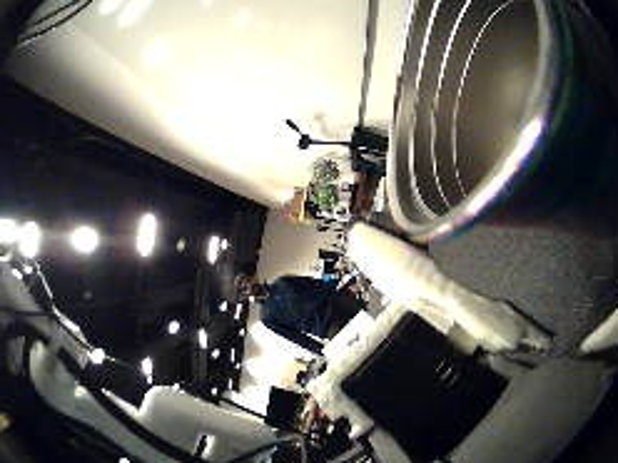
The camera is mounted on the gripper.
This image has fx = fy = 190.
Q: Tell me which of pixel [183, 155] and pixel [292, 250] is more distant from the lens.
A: pixel [292, 250]
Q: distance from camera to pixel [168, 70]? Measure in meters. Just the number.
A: 0.68
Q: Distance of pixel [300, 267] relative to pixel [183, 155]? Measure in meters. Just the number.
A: 4.20
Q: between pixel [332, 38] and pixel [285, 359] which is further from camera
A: pixel [285, 359]
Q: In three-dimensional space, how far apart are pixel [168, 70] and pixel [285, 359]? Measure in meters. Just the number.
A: 7.02
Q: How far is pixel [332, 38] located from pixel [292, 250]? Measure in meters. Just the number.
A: 5.38
